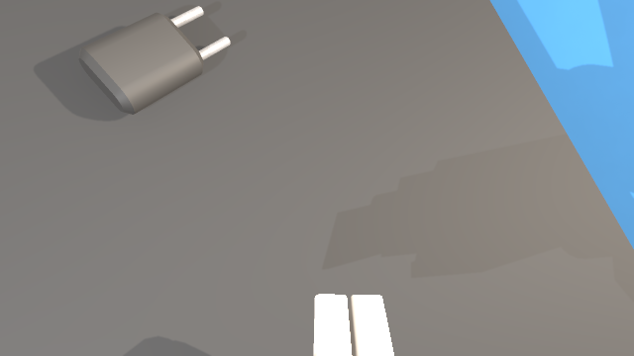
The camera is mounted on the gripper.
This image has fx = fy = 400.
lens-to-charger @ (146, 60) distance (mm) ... 162
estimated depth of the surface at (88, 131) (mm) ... 162
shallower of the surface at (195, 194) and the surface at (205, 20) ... surface at (195, 194)
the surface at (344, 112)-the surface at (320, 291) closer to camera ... surface at (320, 291)
